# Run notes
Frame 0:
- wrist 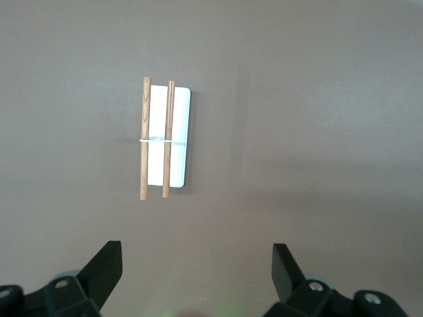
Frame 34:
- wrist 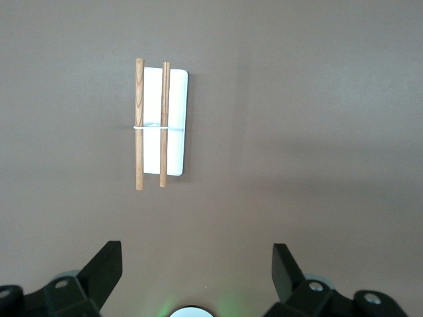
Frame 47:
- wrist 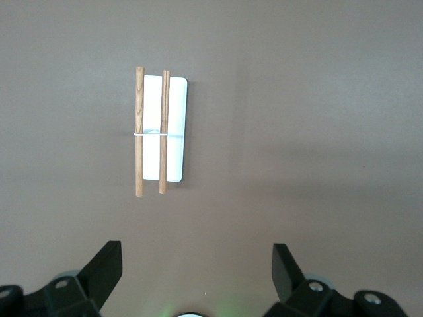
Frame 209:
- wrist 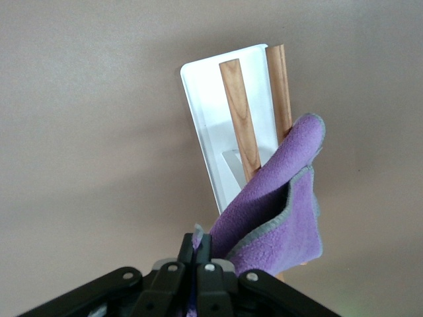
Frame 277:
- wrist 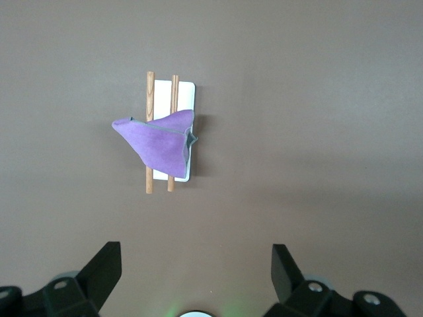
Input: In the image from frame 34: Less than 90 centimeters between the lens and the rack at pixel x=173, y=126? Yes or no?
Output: Yes
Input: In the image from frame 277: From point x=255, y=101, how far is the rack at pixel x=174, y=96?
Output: Approximately 19.8 centimeters
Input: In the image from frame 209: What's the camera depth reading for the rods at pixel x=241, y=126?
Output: Approximately 19.4 centimeters
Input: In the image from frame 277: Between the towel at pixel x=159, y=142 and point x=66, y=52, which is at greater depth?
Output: Point x=66, y=52
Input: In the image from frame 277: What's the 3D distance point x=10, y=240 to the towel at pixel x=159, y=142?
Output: Approximately 56.2 centimeters
